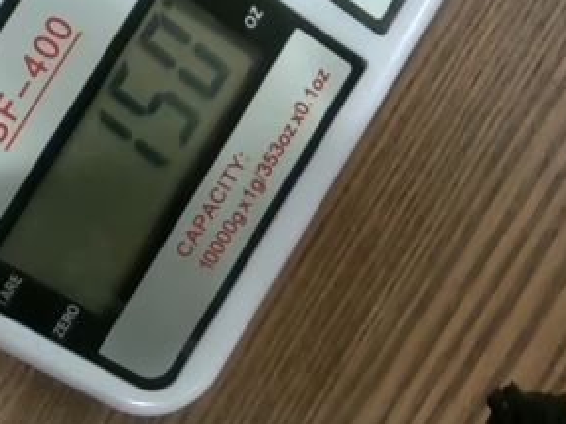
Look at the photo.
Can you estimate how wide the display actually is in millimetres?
20

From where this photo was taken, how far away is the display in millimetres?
104

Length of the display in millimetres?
51

